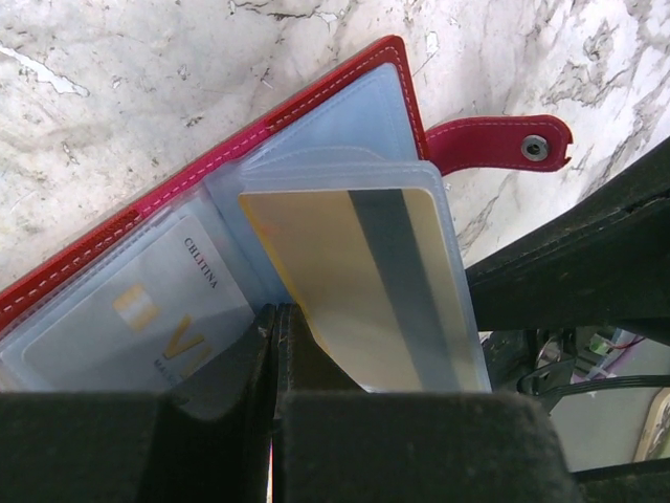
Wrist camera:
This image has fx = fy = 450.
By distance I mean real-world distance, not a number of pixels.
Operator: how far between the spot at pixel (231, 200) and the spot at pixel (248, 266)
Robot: 22 millimetres.
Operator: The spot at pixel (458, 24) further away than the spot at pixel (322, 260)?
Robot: Yes.
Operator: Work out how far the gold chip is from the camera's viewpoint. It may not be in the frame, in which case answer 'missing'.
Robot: 113 millimetres.
